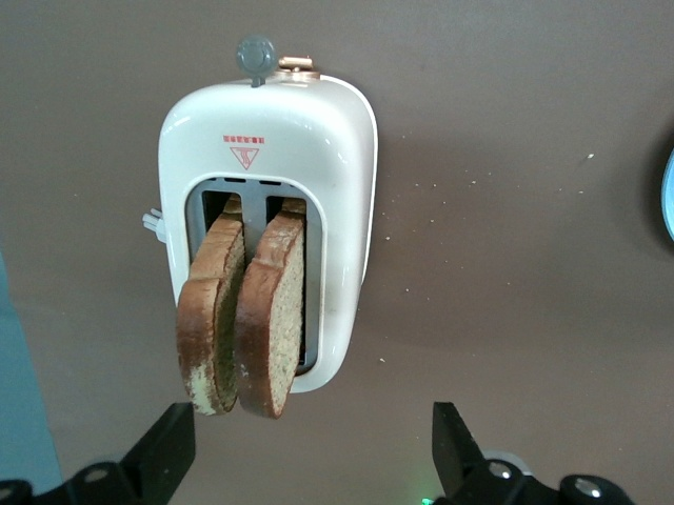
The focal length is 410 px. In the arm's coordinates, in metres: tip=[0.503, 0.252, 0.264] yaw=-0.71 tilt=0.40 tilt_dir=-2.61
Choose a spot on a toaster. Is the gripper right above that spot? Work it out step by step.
Toaster: at (276, 200)
Going straight down, the gripper lands at: (348, 272)
Error right in the image ≈ -0.046 m
Error up in the image ≈ 0.045 m
Image right, in the arm's axes = (cos(yaw), sin(yaw)) = (cos(-0.71), sin(-0.71)) = (0.758, -0.652)
Image up, in the arm's axes = (-sin(yaw), cos(yaw)) = (0.652, 0.758)
Move = error right × image right + error up × image up = -0.046 × (0.758, -0.652) + 0.045 × (0.652, 0.758) = (-0.006, 0.064) m
Goal = tip + move = (0.503, 0.252) + (-0.006, 0.064) = (0.497, 0.316) m
Length of the move = √((-0.006)² + 0.064²) = 0.064 m
Lined up (within 0.02 m)? 0.064 ≥ 0.02, so no
